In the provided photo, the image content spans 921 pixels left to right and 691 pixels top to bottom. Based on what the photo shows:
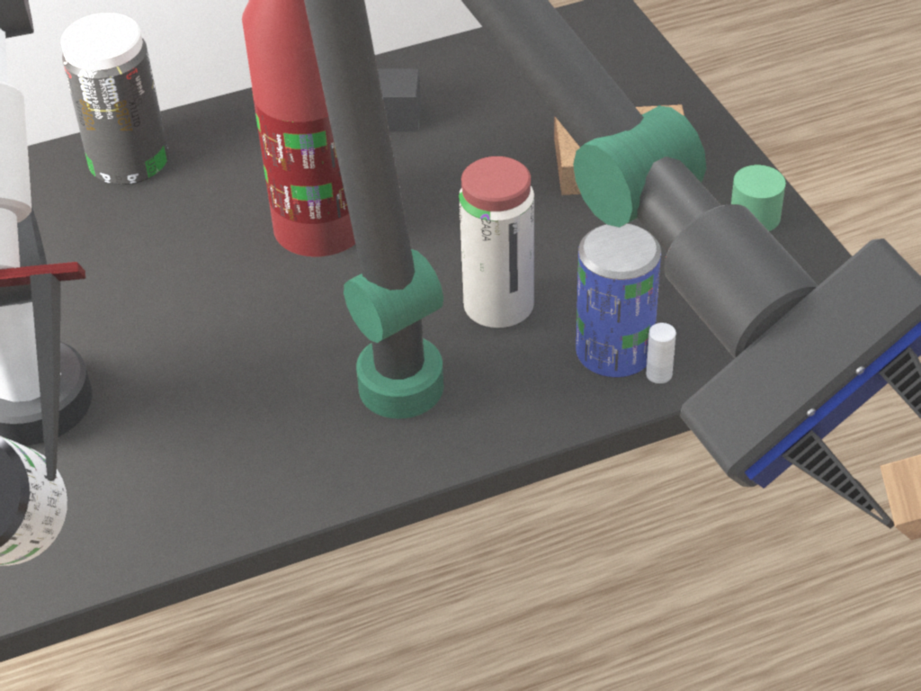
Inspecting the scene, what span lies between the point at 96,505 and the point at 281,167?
0.34m

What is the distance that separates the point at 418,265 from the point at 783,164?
151.2 cm

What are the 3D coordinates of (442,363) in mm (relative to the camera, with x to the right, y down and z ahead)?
(-15, 15, 1360)

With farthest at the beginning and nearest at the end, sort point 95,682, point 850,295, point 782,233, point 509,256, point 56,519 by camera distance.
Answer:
1. point 95,682
2. point 782,233
3. point 509,256
4. point 56,519
5. point 850,295

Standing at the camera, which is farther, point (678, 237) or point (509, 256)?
point (509, 256)

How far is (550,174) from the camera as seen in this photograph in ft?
5.17

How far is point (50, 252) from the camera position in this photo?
1.52m

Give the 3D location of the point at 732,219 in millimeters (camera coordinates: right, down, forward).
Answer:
(153, -71, 926)

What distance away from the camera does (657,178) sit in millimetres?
962

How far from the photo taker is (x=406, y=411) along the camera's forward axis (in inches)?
53.16

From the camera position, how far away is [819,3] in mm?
2990

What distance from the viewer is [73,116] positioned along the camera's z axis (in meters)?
1.93

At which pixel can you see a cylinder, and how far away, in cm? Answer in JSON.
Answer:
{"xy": [660, 353], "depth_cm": 135.3}

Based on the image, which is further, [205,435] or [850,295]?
[205,435]

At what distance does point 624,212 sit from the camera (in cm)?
97.5

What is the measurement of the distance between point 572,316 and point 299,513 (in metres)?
0.31

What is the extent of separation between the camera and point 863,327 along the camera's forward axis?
0.87m

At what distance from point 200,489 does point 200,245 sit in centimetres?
29.3
